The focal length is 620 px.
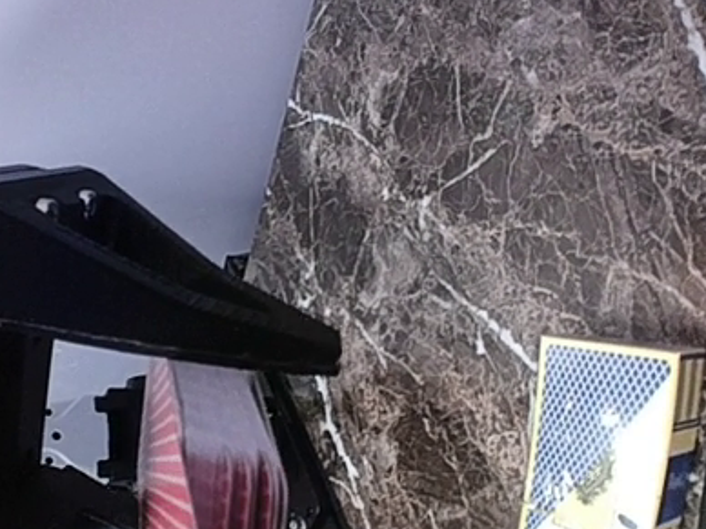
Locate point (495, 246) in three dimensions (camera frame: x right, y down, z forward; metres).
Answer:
(0.068, -0.009, 0.293)

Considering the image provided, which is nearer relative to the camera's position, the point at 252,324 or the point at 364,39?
the point at 252,324

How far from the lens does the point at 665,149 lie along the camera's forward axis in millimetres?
210

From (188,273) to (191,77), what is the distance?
1.414 ft

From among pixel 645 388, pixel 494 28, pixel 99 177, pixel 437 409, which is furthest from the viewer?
pixel 437 409

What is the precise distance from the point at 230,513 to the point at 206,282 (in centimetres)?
6.5

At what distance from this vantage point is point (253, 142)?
22.61 inches

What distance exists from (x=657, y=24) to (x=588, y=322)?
4.71 inches

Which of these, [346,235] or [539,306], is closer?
[539,306]

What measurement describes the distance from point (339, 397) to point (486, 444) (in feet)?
0.49

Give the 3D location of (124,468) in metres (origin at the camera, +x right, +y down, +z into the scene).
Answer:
(-0.155, 0.142, 0.394)

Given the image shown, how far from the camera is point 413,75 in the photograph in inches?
14.11

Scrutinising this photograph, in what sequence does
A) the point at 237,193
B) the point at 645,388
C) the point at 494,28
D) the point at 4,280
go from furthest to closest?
the point at 237,193, the point at 494,28, the point at 645,388, the point at 4,280

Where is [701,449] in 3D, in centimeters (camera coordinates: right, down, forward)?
(12.3, 6.1, 18.8)

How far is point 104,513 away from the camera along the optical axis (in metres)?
0.15

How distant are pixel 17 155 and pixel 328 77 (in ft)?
0.92

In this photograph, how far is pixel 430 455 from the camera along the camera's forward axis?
0.33 metres

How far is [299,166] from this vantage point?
49.7cm

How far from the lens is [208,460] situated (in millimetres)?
80

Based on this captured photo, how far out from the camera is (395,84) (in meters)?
0.37

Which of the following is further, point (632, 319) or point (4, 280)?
point (632, 319)

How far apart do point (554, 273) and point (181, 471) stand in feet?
0.69

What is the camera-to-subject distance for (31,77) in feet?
1.50
